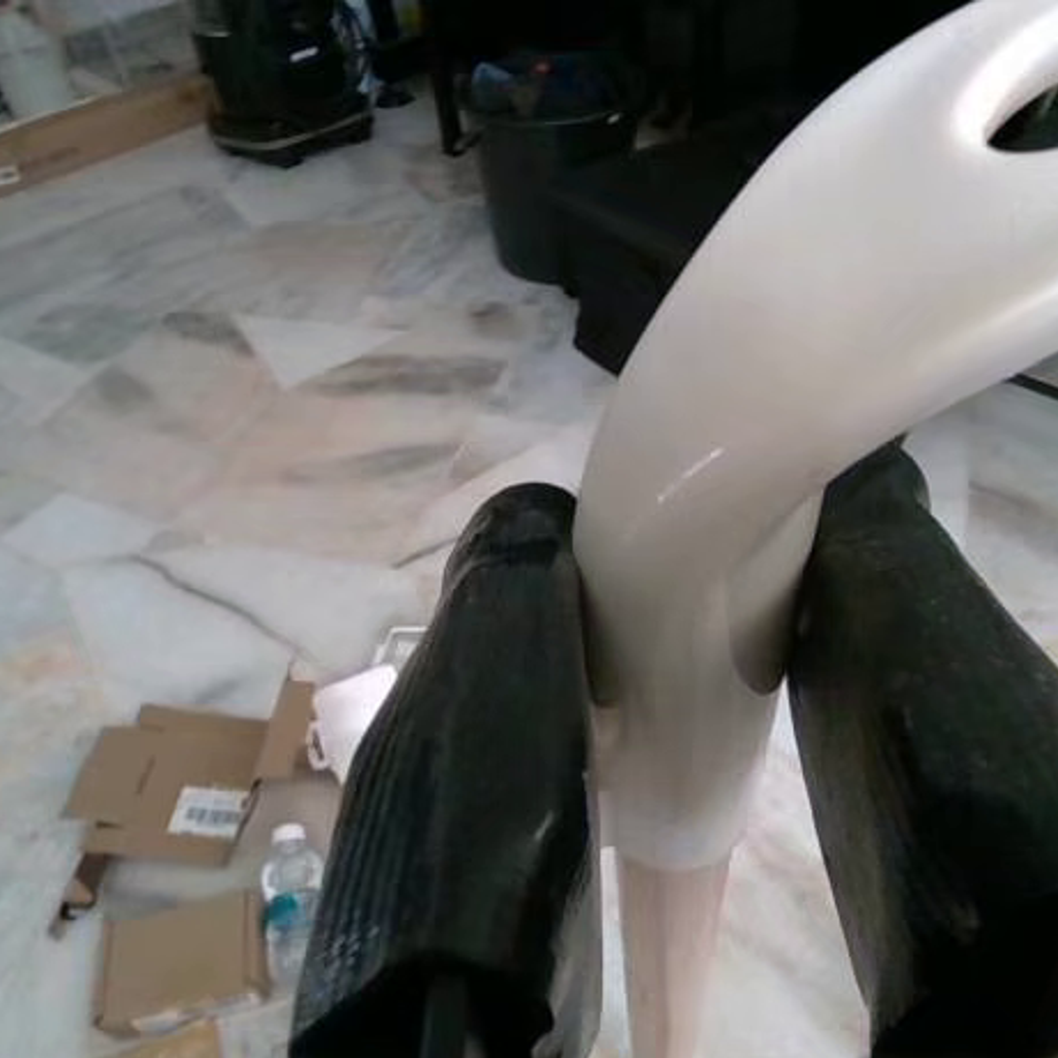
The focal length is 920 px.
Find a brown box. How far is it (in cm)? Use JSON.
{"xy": [180, 964], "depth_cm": 73.0}
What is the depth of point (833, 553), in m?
0.074
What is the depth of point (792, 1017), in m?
0.711
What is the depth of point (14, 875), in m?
0.829
